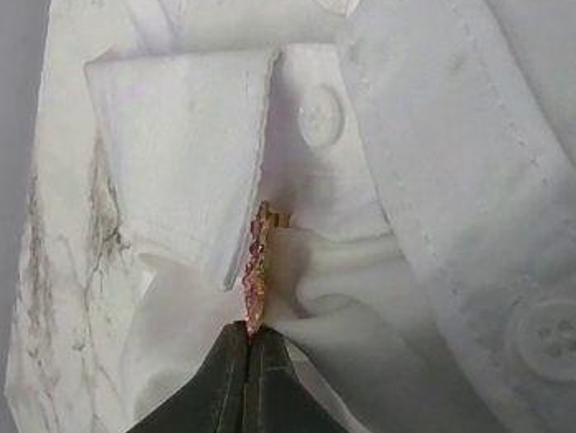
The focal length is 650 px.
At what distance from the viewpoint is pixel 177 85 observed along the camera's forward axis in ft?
0.508

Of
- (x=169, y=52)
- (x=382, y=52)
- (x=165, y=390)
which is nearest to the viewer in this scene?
(x=382, y=52)

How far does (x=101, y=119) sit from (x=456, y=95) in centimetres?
11.8

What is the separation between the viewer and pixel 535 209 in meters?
0.089

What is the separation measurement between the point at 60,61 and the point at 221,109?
158 millimetres

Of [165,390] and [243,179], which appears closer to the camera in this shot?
[243,179]

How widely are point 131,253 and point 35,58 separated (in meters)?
0.111

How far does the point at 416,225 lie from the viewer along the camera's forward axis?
10.1cm

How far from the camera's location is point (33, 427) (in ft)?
1.596

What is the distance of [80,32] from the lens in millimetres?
250

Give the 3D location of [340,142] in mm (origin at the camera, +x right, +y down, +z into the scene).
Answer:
(10, -14, 130)

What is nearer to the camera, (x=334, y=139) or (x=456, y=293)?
(x=456, y=293)

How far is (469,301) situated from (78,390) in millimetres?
316

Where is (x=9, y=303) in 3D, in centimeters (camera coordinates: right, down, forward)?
(-20.1, 6.2, 45.8)

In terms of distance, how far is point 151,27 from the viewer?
0.659 ft

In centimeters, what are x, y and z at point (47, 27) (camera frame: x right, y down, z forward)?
(-10.3, -8.0, 27.9)

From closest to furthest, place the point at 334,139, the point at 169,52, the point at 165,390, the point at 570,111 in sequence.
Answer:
the point at 570,111 → the point at 334,139 → the point at 165,390 → the point at 169,52

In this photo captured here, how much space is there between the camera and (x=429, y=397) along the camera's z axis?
0.392 ft

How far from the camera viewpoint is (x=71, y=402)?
0.377 m

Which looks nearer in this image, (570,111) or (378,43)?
(570,111)

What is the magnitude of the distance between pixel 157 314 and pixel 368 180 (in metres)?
0.075

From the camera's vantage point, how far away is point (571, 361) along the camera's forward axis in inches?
3.44
